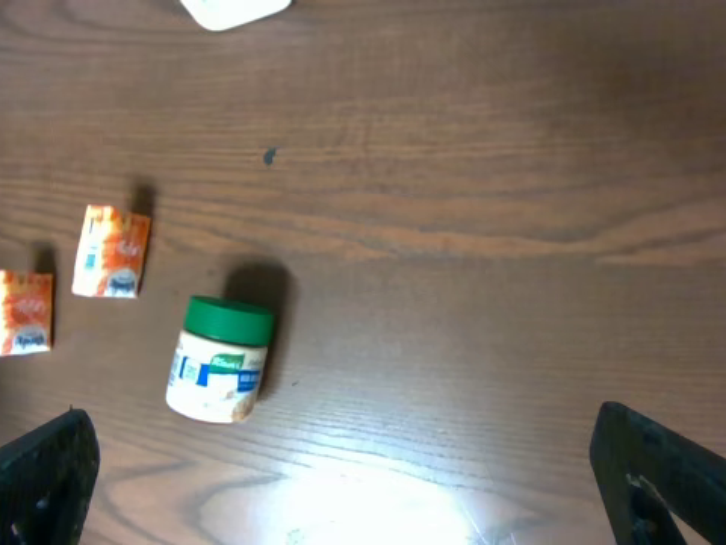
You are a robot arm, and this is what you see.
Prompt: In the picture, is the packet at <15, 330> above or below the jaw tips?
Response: Above.

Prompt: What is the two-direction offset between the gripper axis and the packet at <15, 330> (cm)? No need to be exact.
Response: left 28, down 16

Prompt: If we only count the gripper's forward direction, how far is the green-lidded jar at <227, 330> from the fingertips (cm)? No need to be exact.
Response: 23

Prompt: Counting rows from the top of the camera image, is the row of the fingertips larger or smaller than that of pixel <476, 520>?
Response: Smaller.

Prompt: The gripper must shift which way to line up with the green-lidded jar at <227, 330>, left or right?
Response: left

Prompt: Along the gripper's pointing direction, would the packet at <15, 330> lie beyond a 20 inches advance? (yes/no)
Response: No.

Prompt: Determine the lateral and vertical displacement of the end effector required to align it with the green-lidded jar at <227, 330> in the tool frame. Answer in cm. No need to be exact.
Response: left 8, down 11

